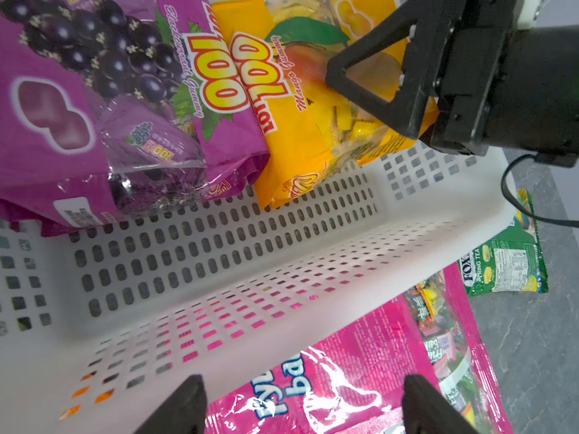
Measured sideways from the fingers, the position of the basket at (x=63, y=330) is 138 millimetres to the left.
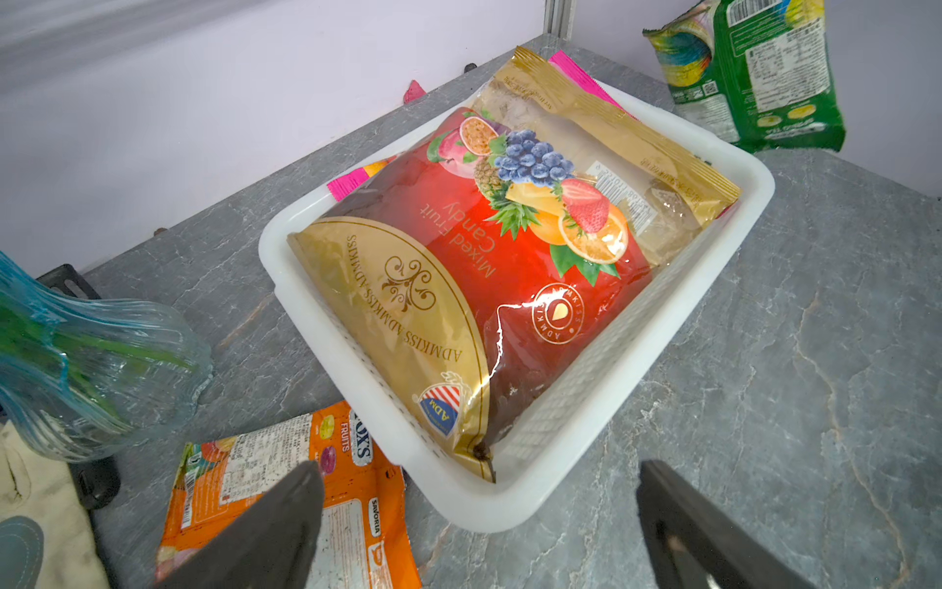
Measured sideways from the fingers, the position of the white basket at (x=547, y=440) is 40 millimetres to the right.
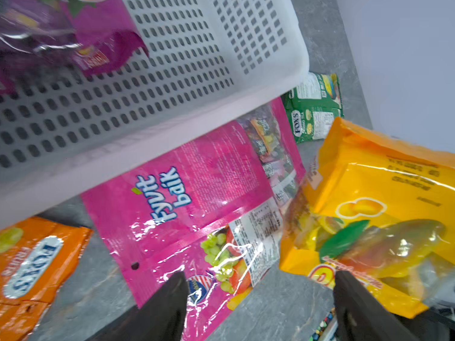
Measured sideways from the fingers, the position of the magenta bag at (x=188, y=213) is 76 millimetres to the left.
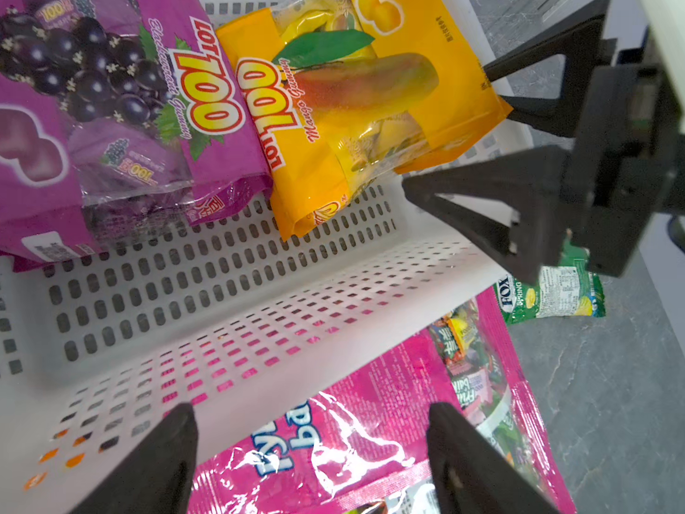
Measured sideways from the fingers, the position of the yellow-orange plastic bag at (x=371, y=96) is 40 millimetres to the right.
